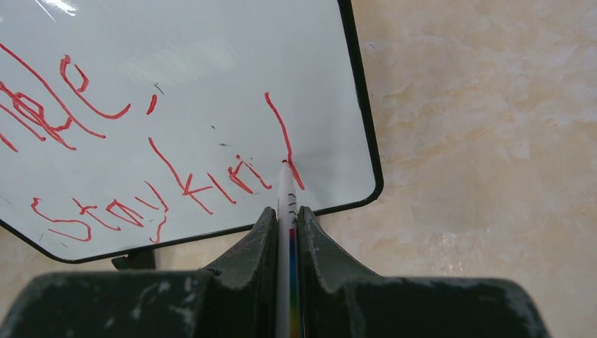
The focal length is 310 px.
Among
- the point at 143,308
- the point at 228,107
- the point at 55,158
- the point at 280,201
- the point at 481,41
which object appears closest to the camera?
the point at 143,308

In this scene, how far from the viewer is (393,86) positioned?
27.2cm

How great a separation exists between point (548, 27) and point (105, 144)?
13.91 inches

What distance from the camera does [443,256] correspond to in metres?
0.234

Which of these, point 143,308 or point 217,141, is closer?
point 143,308

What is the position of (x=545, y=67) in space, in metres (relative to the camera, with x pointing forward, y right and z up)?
(0.247, 0.202, 0.085)

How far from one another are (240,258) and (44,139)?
18.5cm

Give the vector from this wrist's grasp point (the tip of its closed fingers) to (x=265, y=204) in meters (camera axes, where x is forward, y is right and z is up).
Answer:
(0.081, -0.021, -0.005)

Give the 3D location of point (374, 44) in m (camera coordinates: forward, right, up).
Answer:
(0.286, 0.071, 0.120)

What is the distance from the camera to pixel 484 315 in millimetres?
31

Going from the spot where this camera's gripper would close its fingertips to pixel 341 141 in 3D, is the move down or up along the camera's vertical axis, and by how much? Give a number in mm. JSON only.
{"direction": "up", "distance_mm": 39}

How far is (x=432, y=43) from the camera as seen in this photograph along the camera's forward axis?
0.273 m

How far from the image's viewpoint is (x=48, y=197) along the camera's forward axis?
0.732 ft

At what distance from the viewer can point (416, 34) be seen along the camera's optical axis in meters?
0.278

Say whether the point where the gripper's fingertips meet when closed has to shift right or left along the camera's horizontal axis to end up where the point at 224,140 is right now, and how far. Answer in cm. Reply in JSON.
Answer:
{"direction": "left", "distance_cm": 4.3}

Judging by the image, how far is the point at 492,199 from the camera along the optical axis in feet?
0.771

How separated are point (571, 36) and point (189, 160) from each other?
31.6 centimetres

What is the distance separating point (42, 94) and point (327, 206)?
7.52 inches

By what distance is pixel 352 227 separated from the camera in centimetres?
25.4

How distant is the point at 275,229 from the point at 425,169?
0.604 feet

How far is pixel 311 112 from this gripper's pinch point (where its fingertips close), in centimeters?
6.4

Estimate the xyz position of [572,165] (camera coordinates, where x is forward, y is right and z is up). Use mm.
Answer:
(228, 207, 4)

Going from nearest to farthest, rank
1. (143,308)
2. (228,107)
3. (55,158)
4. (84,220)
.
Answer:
(143,308) → (228,107) → (55,158) → (84,220)

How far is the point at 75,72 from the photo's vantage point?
161 millimetres

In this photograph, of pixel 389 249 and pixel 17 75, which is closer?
pixel 17 75

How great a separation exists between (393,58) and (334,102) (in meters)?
0.137

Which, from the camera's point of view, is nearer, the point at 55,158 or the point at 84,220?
the point at 55,158
